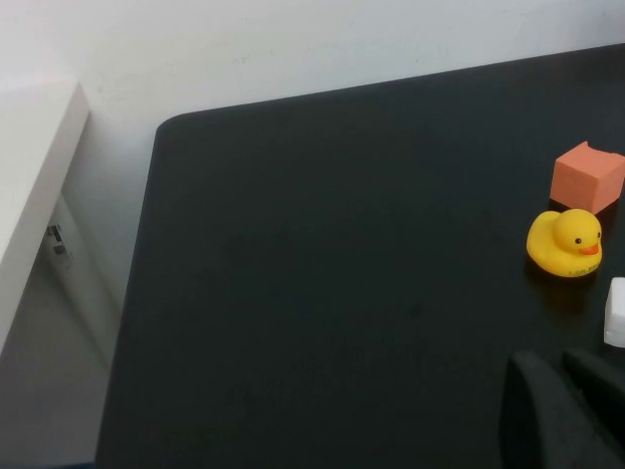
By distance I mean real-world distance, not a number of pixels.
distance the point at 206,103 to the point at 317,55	0.136 meters.
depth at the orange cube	0.457 meters.
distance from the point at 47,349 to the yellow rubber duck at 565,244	0.730 meters.
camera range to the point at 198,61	0.665 meters.
